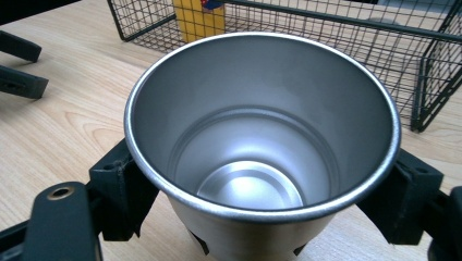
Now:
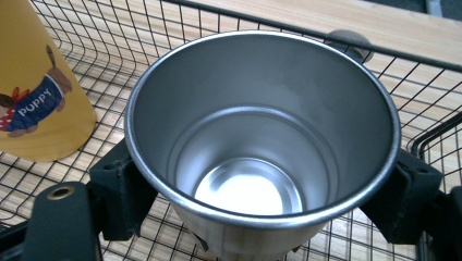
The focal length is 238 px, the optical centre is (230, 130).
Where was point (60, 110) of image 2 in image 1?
[220, 10]
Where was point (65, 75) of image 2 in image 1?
out of view
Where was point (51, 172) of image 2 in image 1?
hidden
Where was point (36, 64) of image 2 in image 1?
out of view
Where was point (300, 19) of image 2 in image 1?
[348, 13]
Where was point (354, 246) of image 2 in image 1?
hidden
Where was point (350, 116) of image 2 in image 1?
on the gripper
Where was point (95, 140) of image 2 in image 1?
hidden
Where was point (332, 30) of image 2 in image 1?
[371, 18]
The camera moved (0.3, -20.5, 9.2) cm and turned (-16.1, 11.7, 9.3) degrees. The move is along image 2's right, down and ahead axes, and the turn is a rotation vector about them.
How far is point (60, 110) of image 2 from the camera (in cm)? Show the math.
In image 1: (220, 10)
Lens distortion: small
Without the rotation = (220, 10) rotated by (16.1, -11.7, -9.3) degrees = (131, -90)
Shift in y = -90 - 110 = -200 px
Pixels from centre = -90 - 130 = -220 px
Depth = (focal length * move down - pixels from centre * move ahead) / shift = (238 * (-20.5) - (-220) * 9.2) / (-200) = (-4879 - (-2024)) / (-200) = -2855 / (-200) = 14.3 cm
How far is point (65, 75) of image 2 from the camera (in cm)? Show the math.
In image 1: out of view, so can't triangulate
Estimated depth: about 13.9 cm
